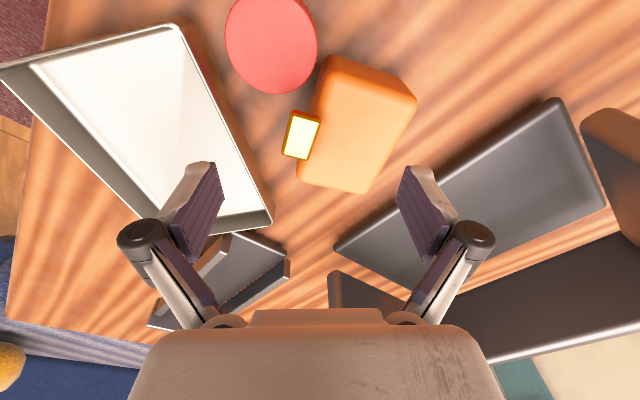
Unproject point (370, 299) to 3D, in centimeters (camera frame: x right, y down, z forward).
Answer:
(6.4, 12.6, 31.6)

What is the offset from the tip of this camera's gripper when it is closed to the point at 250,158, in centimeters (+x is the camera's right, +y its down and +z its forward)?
(-6.3, -3.0, 10.8)

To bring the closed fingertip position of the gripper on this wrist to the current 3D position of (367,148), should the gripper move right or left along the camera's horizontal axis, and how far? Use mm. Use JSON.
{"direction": "right", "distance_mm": 41}

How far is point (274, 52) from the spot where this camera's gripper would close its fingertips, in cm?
9.7

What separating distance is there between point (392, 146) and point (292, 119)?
0.081m

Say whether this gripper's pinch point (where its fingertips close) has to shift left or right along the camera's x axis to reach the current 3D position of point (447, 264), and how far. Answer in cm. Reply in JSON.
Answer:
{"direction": "right", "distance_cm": 4.7}

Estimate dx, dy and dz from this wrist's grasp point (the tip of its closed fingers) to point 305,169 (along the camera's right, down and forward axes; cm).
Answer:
(-0.8, -1.5, 7.1)

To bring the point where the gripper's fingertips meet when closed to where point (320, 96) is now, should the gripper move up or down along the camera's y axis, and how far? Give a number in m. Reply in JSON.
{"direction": "up", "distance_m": 0.061}

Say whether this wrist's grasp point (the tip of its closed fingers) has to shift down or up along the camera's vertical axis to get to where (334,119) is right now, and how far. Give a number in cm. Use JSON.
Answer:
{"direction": "up", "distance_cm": 4.7}

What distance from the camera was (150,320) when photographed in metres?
0.387

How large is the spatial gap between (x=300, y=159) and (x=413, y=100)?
0.295 feet

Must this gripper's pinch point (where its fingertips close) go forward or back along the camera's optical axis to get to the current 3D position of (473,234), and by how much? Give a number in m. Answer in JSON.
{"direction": "back", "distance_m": 0.043}

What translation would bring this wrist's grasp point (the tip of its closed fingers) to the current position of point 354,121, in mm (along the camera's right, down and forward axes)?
(29, -46, 43)

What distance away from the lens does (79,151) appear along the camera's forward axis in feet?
0.718

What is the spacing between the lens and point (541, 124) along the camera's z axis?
8.71 inches

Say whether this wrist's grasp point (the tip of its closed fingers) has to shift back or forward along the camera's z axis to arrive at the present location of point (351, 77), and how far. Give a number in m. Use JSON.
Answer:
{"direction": "forward", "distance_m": 0.026}

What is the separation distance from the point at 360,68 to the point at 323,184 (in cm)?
9.4

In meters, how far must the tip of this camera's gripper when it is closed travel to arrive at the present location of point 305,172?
0.074

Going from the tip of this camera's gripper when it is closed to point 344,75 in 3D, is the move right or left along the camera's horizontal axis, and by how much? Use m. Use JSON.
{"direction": "right", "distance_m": 0.020}

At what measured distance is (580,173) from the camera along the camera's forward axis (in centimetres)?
26.2
